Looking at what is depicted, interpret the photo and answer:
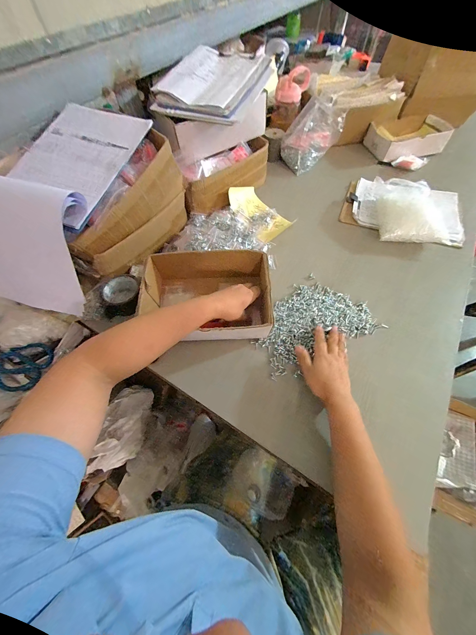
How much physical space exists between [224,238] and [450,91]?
3.670 feet

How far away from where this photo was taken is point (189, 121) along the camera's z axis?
597mm

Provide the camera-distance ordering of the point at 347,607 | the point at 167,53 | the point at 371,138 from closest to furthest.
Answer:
the point at 347,607 < the point at 167,53 < the point at 371,138

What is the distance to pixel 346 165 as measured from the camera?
87.3 cm

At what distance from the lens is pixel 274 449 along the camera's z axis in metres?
0.41

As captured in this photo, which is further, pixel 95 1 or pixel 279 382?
pixel 95 1

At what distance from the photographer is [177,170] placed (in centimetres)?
55.2

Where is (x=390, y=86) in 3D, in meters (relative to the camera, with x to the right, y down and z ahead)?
(0.557, -0.842, 0.831)

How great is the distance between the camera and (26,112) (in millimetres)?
523

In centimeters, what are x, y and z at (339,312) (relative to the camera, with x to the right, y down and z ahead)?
(22.4, -1.1, 50.2)

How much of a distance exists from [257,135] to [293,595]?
1.12m

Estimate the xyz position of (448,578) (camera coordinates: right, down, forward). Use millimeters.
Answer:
(930, 1148, 1006)

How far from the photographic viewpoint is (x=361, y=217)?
0.68 meters

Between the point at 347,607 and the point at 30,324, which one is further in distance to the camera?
the point at 30,324

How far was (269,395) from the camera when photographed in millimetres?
446

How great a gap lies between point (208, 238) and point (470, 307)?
1530 mm

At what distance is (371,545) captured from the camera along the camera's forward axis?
275mm

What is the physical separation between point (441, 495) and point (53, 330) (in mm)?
1261

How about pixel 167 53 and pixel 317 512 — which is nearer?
pixel 317 512

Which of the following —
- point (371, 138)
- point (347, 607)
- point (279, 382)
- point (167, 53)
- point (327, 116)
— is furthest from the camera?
point (371, 138)

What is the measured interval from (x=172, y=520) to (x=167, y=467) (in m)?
0.49

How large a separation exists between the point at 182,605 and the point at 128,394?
640 millimetres

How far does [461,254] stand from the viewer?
23.87 inches
